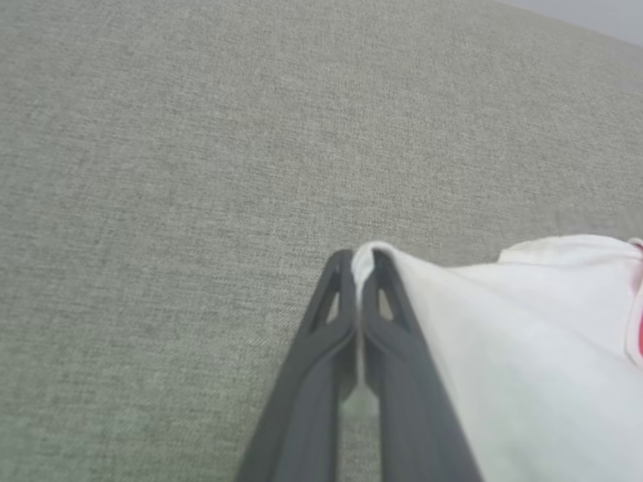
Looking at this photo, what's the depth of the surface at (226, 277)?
0.162 m.

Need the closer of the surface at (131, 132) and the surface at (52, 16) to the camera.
The surface at (131, 132).

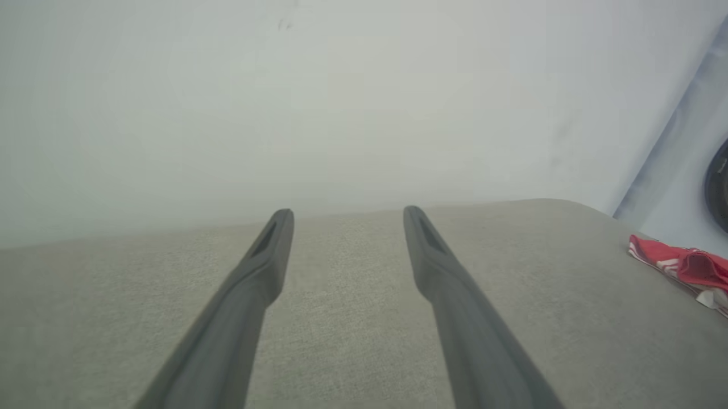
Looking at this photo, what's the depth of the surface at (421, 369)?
0.213 m.

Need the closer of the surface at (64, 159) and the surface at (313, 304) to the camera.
The surface at (313, 304).

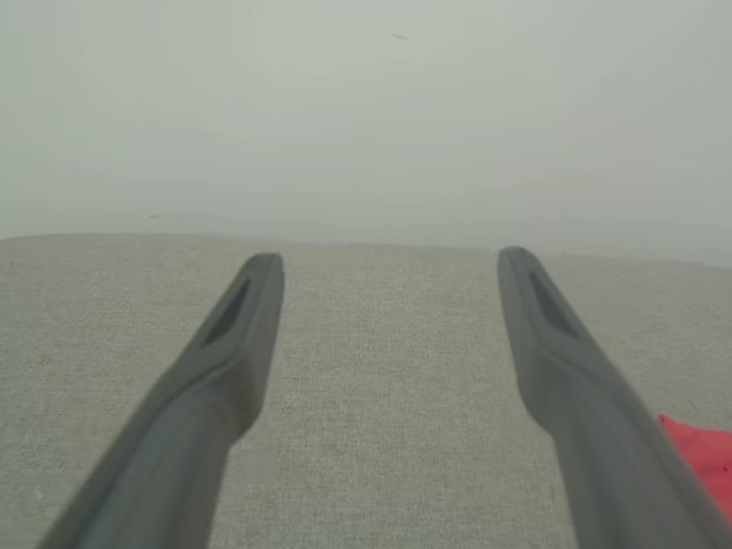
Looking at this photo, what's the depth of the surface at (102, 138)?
0.616 m.

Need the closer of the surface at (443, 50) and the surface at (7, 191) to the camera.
The surface at (443, 50).

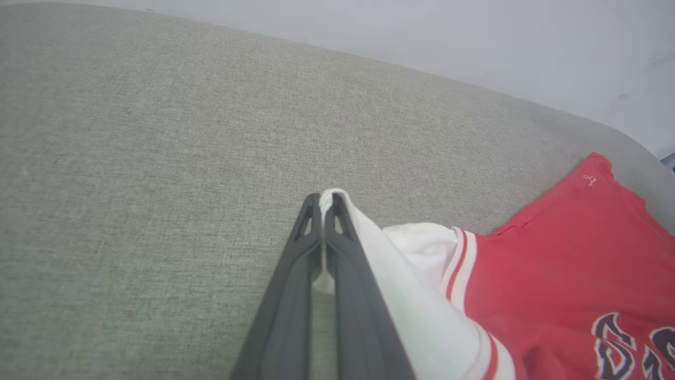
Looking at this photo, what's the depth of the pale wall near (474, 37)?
0.492 m.

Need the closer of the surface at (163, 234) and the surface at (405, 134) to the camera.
The surface at (163, 234).

